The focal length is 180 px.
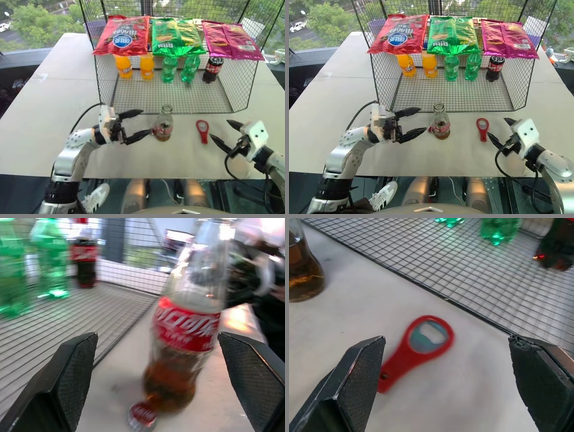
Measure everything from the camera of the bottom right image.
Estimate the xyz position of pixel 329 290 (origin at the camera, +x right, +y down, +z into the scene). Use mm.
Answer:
(-112, -38, 194)

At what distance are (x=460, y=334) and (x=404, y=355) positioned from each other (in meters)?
0.06

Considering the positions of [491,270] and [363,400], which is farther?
[491,270]

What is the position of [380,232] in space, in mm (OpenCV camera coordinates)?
(-78, -145, 275)

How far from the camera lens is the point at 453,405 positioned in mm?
133

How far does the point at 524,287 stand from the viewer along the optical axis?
24.5cm

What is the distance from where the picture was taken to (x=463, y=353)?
163 mm

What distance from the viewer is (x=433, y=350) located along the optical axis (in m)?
0.16

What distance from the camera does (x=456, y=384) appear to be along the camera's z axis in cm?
14.4

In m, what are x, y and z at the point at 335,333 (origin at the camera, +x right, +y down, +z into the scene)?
(-0.087, 0.009, 0.162)

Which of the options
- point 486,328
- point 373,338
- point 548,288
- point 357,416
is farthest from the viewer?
point 548,288

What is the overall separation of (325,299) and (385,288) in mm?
64

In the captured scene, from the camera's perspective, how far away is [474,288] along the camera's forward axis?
0.23m

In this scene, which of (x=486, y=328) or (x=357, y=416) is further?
(x=486, y=328)

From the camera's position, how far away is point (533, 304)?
0.736 ft

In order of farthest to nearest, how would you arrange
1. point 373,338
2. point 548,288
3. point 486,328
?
point 548,288
point 486,328
point 373,338

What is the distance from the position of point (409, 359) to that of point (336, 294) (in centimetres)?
11.2

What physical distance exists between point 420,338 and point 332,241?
20.0 cm

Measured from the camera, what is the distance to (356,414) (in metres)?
0.07

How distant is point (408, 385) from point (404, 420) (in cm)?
2.6

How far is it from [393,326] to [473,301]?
0.325 feet

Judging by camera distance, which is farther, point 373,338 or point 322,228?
point 322,228

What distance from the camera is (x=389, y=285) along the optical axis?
0.21 meters
